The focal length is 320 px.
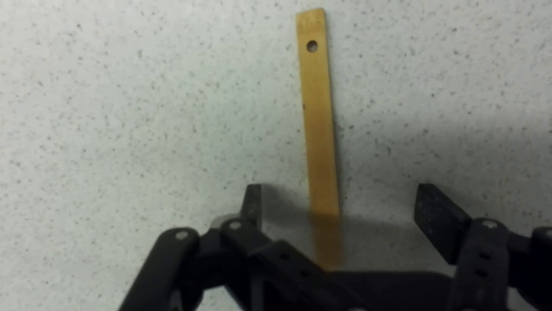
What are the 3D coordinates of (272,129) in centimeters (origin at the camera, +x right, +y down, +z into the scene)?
(-0.2, -1.3, 15.6)

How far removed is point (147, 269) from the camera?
9.4 centimetres

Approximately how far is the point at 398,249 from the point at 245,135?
0.10 meters

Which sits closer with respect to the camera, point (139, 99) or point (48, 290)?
point (139, 99)

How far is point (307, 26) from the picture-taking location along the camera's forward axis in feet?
0.45

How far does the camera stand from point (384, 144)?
155 millimetres

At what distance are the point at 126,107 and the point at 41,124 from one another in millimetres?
47

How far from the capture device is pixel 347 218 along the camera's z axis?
0.550 ft

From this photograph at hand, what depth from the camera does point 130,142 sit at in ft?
0.53

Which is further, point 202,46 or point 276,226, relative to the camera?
point 276,226

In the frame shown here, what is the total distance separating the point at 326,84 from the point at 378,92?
2.5 centimetres

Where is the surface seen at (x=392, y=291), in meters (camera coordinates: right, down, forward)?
(0.032, 0.037, 0.087)

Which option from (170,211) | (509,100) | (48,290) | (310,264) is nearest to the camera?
(310,264)

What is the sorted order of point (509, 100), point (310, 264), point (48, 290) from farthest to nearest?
point (48, 290) > point (509, 100) > point (310, 264)

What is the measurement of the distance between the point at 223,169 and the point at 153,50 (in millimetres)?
65

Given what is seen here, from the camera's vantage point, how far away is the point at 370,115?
0.495 feet

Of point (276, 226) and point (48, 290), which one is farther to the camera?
point (48, 290)

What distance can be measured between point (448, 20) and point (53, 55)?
7.18 inches

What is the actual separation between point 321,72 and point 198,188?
0.09 meters

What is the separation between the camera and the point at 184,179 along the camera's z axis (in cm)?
16.7

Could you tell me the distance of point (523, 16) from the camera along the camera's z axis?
0.14 metres

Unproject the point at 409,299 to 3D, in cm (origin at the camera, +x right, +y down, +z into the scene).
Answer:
(3.5, 3.8, 8.5)

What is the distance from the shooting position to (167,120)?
0.517ft
